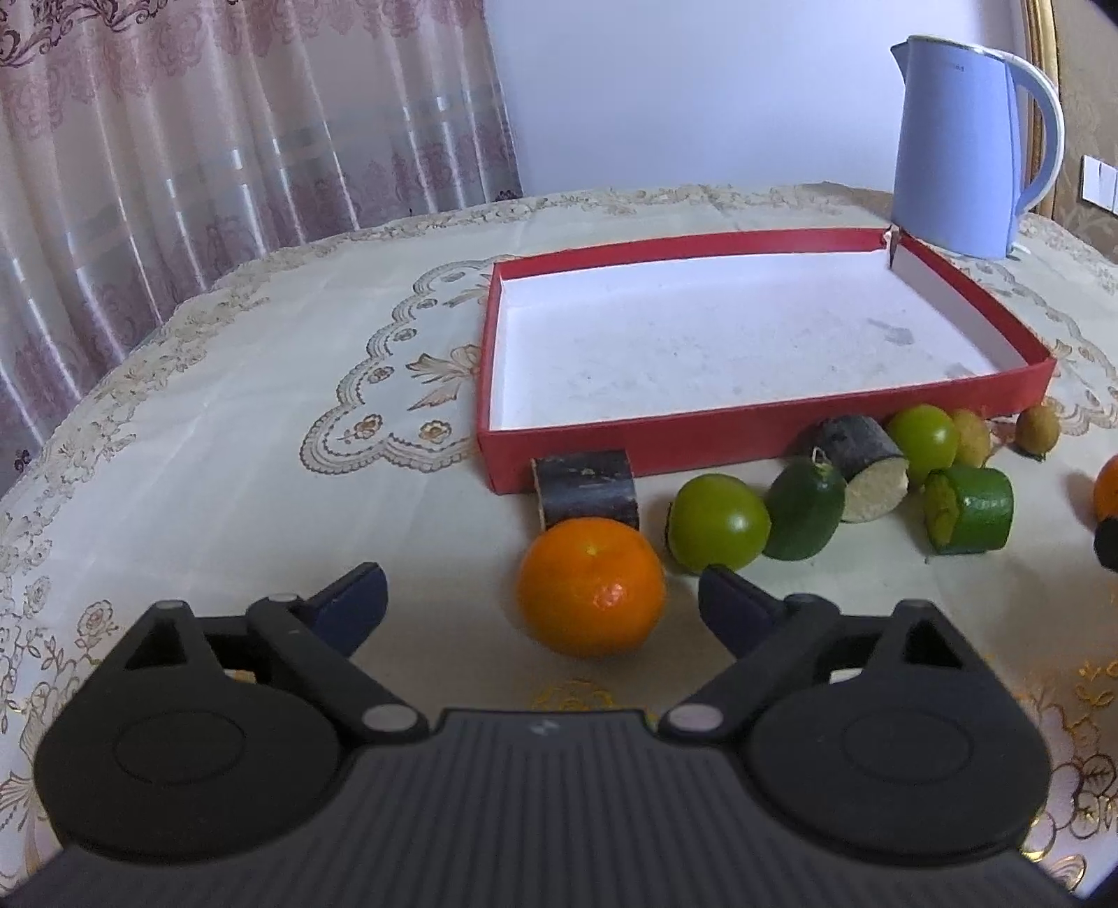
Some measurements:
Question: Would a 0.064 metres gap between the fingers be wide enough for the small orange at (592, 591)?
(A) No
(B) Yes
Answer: (B)

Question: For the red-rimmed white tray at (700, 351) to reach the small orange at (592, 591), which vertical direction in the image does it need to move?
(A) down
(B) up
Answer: (A)

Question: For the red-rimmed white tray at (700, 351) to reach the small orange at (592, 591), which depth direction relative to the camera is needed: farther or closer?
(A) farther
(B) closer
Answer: (B)

